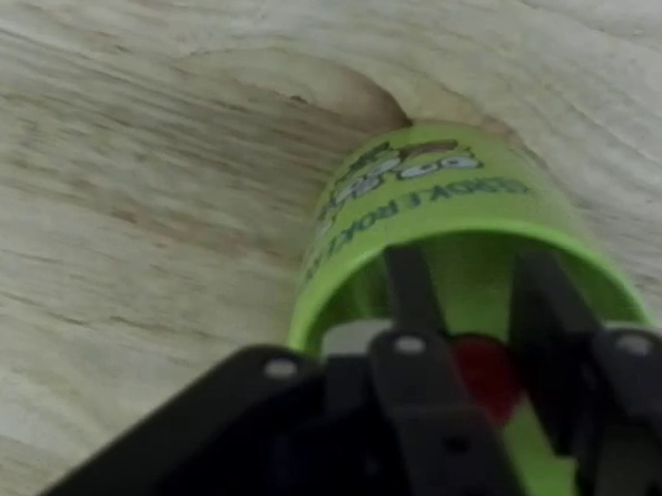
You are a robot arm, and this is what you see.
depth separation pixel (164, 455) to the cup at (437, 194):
10.6 cm
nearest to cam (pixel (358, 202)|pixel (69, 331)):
Pixel (358, 202)
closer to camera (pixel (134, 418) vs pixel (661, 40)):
Pixel (661, 40)
